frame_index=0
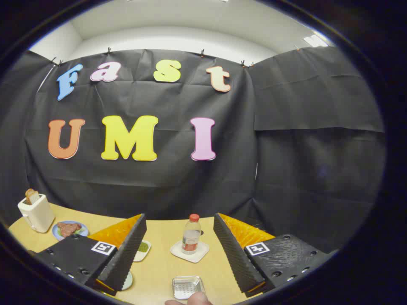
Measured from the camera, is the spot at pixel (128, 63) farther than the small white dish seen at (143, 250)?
Yes.
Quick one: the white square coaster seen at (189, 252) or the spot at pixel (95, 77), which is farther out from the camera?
The spot at pixel (95, 77).
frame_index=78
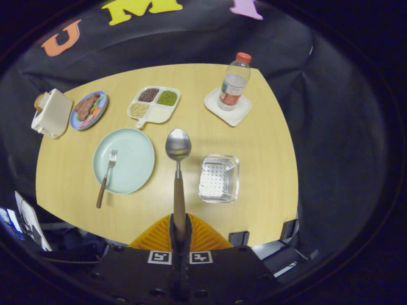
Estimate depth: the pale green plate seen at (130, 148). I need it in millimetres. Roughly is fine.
About 358mm.
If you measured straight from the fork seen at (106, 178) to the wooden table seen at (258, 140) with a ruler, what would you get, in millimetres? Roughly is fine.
About 461mm.
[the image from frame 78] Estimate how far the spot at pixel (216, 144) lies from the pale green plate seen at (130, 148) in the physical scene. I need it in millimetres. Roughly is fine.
About 249mm.
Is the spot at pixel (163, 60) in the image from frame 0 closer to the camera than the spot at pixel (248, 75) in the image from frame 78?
No.
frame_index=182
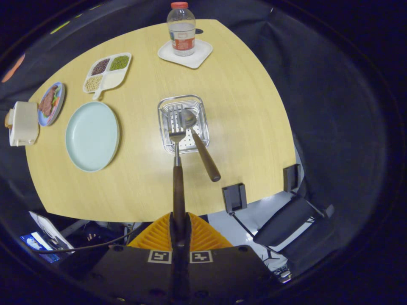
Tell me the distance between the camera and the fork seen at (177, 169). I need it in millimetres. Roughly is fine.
About 151mm.
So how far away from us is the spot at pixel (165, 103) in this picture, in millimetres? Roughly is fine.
About 298mm.
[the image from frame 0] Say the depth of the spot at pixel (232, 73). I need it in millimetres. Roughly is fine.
About 928mm.
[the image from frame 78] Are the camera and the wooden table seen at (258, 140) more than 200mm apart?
Yes.
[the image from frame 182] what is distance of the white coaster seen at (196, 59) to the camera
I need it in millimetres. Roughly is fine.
About 286mm.
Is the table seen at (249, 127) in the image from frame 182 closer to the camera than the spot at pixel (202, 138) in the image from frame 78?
Yes.
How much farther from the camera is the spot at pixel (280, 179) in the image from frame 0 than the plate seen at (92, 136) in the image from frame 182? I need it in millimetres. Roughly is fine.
460mm.
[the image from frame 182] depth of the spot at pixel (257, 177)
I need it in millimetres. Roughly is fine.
About 327mm.
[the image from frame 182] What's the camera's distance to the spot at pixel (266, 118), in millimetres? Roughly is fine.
About 324mm.
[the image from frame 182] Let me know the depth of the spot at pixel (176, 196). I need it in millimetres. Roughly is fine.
About 134mm.
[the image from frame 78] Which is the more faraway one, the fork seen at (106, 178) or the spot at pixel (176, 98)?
The spot at pixel (176, 98).
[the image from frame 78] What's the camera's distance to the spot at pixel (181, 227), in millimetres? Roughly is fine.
About 103mm.
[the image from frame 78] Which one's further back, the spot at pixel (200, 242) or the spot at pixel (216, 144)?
The spot at pixel (216, 144).
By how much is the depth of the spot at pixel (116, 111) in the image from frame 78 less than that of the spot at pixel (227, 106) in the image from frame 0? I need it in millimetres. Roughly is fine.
446mm.
